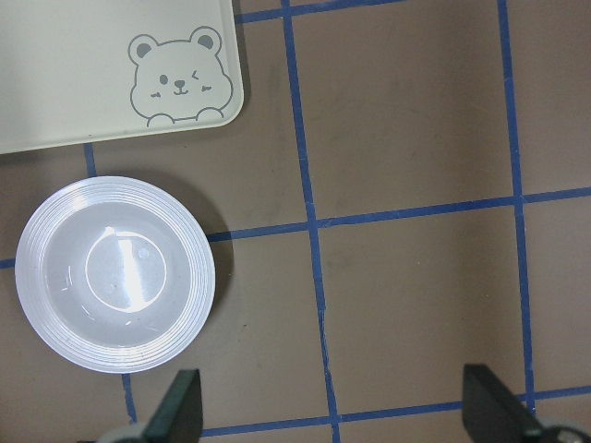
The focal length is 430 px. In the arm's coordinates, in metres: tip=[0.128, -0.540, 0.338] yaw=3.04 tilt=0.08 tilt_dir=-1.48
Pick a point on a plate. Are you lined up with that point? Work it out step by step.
Plate: at (115, 272)
Spot straight below the gripper: (313, 260)
Gap right in the picture ≈ -0.229 m
Gap up in the picture ≈ -0.009 m
Picture right, in the arm's axes = (cos(yaw), sin(yaw)) = (cos(3.04), sin(3.04)) = (-0.995, 0.101)
Picture up, in the arm's axes = (-sin(yaw), cos(yaw)) = (-0.101, -0.995)
Move = gap right × picture right + gap up × picture up = -0.229 × (-0.995, 0.101) + (-0.009) × (-0.101, -0.995) = (0.229, -0.014) m
New position = tip + move = (0.128, -0.540) + (0.229, -0.014) = (0.357, -0.554) m
Length of the move = √(0.229² + (-0.014)²) = 0.229 m
Lined up (within 0.02 m)? 0.229 ≥ 0.02, so no
